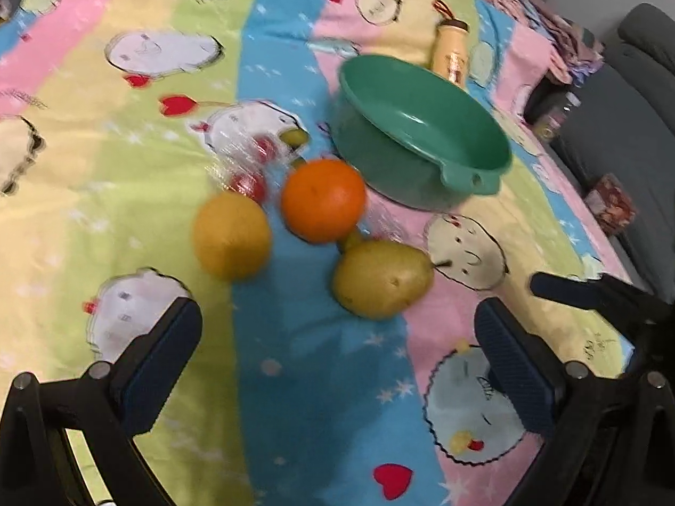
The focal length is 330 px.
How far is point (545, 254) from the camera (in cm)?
35.7
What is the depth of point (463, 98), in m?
0.389
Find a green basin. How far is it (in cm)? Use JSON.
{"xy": [404, 157], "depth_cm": 26.2}
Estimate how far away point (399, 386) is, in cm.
19.2
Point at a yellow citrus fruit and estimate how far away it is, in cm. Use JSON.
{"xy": [233, 237], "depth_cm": 18.3}
